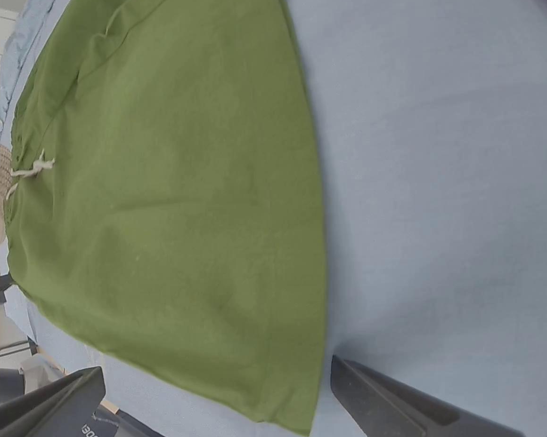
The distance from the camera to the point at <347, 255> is 9 centimeters.
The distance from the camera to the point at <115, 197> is 14 centimeters.
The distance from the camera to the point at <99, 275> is 13 centimeters.
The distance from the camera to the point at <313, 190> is 9 centimeters.
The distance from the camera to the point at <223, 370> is 10 centimeters.
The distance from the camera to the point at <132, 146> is 13 centimeters.
